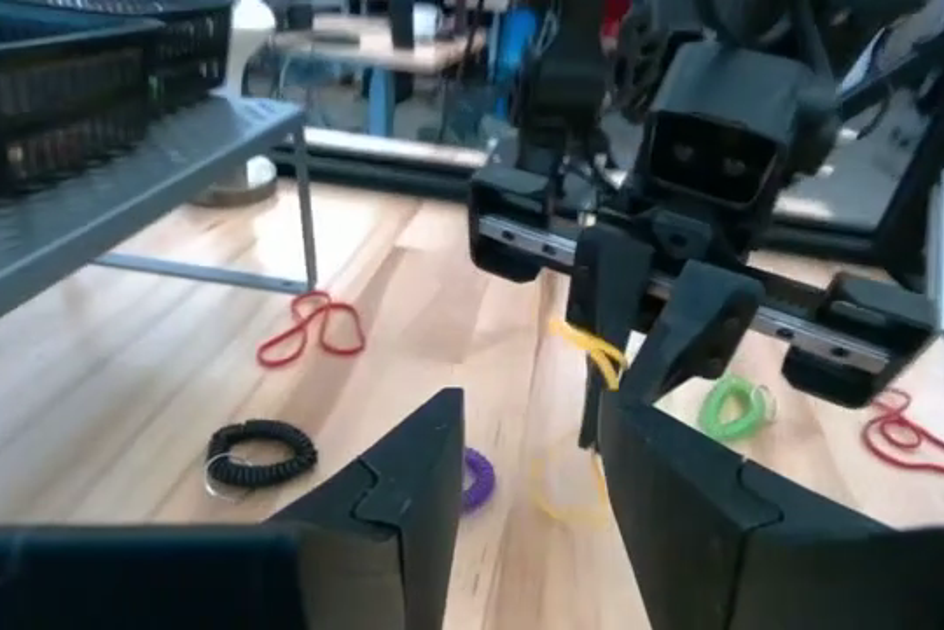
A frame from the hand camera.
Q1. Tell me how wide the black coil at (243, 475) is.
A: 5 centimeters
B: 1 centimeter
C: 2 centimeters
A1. A

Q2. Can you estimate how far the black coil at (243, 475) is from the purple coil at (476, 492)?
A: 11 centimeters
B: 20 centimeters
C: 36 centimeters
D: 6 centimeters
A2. A

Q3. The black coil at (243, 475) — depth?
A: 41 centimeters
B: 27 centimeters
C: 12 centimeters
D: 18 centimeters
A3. B

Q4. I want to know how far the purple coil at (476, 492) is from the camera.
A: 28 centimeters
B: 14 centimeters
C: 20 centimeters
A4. A

